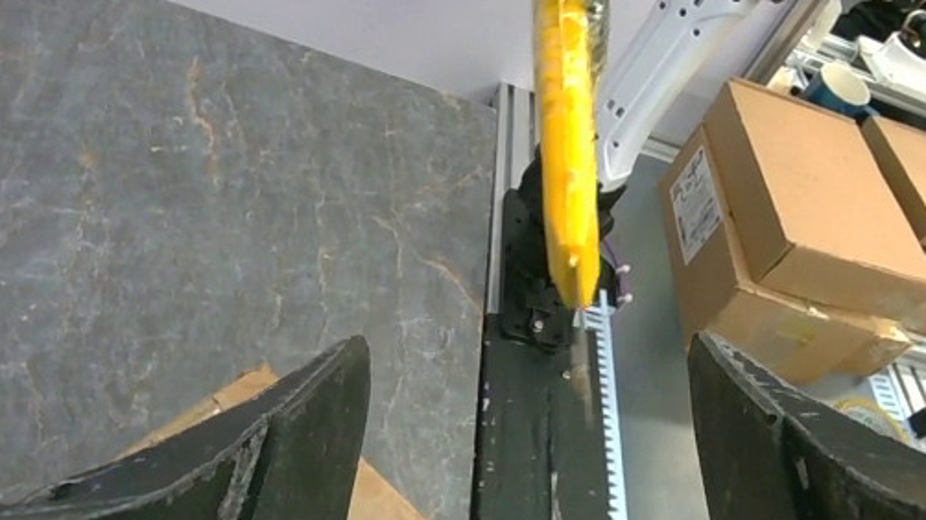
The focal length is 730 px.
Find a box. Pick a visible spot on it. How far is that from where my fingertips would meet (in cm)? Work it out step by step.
Where the fingertips would meet: pixel (528, 345), depth ≈ 14.9 cm
Box: pixel (827, 238), depth ≈ 67.5 cm
Ahead = object depth - fingertip depth = 67.5 - 14.9 = 52.6 cm
Right of the fingertips ≈ 27.4 cm
Down from the fingertips ≈ -3.4 cm
Total distance = sqrt(ahead^2 + right^2 + down^2) = sqrt(52.6^2 + 27.4^2 + (-3.4)^2) = 59.4 cm
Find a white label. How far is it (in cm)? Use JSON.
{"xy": [692, 196], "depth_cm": 82.2}
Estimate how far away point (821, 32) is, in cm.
136.4
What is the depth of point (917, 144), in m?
0.883
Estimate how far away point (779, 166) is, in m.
0.730
